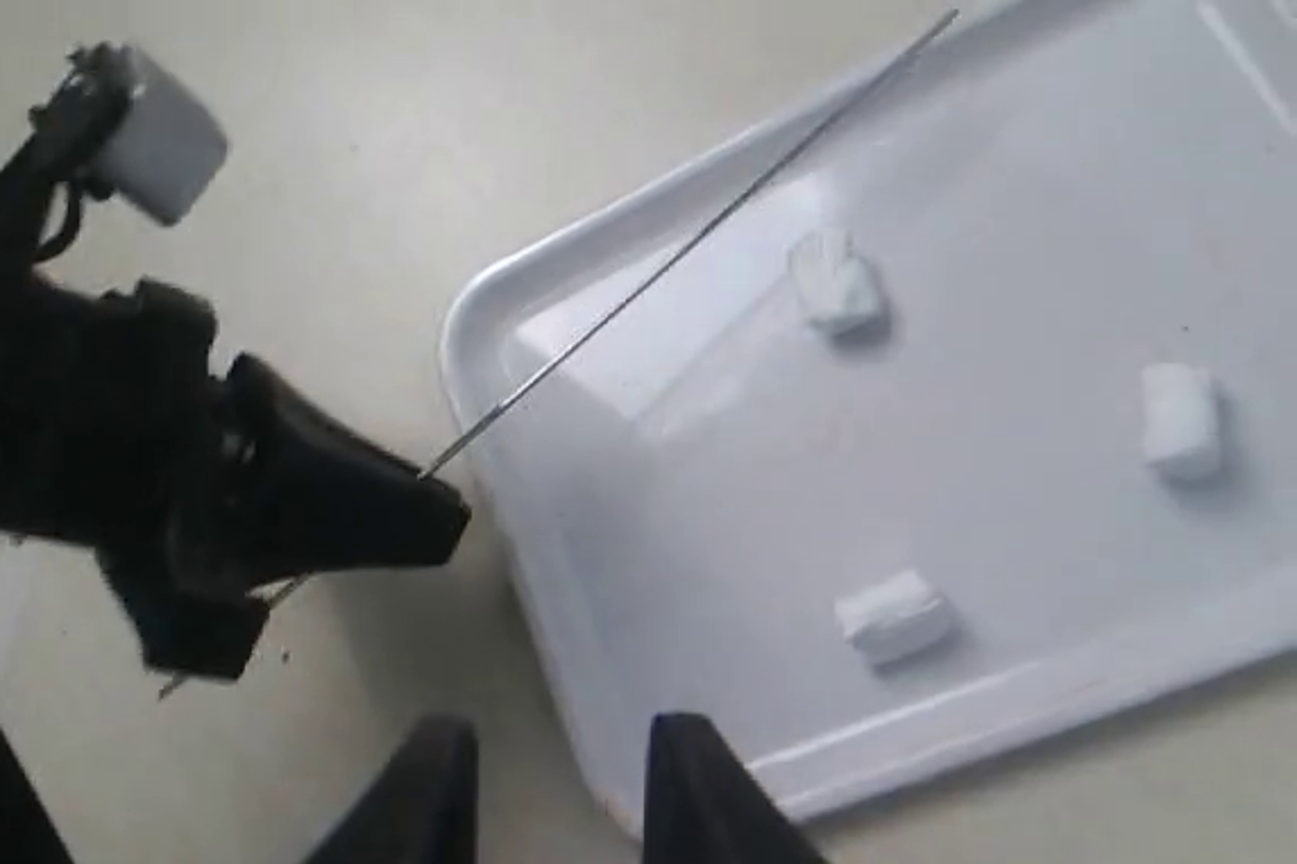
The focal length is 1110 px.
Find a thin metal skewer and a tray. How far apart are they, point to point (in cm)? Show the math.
Thin metal skewer: at (921, 44), depth ≈ 34.1 cm
Tray: at (1066, 193), depth ≈ 31.8 cm
Offset in the image plane ≈ 6.2 cm
Depth offset = 34.1 − 31.8 = 2.3 cm
Straight-line distance = √(offset in the image plane² + depth offset²) = √(6.2² + 2.3²) = 6.6 cm
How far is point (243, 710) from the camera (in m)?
0.387
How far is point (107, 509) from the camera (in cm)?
26.0
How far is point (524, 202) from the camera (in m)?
0.384
